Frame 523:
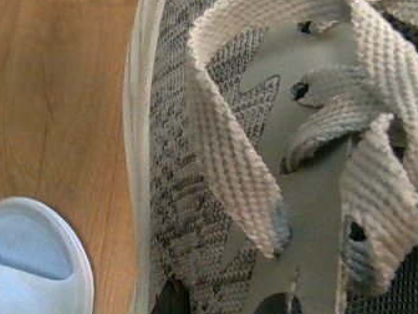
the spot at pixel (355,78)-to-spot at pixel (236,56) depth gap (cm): 2.3
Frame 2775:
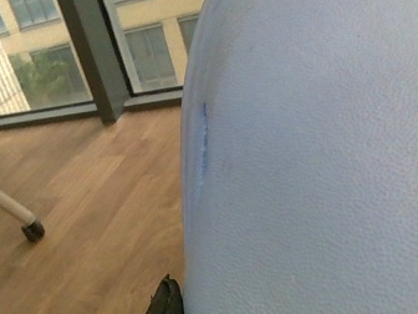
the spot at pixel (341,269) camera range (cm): 6.5
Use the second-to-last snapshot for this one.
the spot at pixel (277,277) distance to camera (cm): 7.1
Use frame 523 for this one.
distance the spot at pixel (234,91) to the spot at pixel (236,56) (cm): 0.8
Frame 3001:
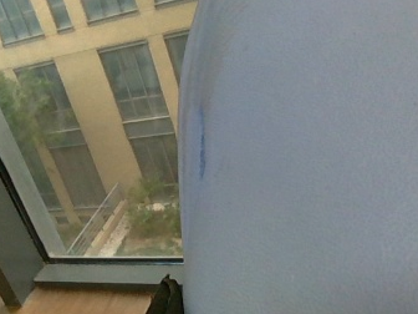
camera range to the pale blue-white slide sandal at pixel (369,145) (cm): 7.5
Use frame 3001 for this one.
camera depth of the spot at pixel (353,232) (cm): 7.0
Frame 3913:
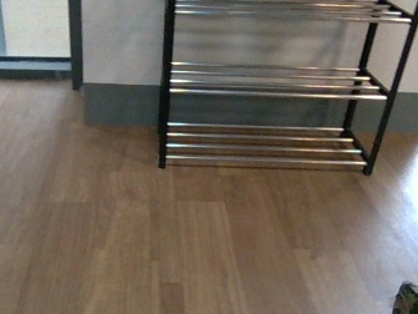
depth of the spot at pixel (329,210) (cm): 104.9
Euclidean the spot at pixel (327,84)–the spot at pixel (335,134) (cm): 14.0
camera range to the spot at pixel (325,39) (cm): 131.0
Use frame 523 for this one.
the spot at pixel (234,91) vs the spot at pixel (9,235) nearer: spot at pixel (234,91)
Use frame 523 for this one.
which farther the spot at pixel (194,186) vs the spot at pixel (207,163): spot at pixel (194,186)
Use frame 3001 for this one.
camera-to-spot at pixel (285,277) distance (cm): 7.2
